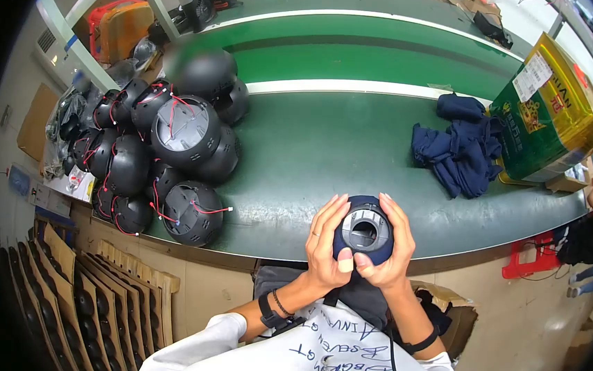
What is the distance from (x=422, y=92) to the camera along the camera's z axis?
45.9 cm

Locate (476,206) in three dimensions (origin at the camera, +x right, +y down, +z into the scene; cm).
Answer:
(41.4, 5.6, 36.2)

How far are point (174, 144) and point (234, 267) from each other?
1.060m

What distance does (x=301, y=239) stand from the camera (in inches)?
16.06

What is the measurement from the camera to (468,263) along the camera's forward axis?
108.8 cm

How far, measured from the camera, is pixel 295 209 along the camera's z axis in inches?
16.58

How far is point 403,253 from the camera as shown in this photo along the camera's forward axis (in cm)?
27.6

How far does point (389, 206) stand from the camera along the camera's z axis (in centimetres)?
30.1

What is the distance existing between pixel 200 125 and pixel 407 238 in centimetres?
37.5

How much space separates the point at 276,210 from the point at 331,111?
0.857ft

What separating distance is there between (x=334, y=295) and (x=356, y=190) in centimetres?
27.5

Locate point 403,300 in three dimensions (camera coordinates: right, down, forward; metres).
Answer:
(0.179, 0.203, 0.295)

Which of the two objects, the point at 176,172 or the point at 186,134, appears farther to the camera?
the point at 176,172

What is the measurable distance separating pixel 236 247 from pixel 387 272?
296 mm

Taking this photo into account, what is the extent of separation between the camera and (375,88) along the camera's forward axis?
487 millimetres

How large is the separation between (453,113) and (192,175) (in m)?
0.616

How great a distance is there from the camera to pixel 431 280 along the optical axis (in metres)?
0.979

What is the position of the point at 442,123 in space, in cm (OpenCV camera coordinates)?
(36.3, -15.2, 42.6)

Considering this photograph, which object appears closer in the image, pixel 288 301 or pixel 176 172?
pixel 288 301

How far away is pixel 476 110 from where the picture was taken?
357 millimetres
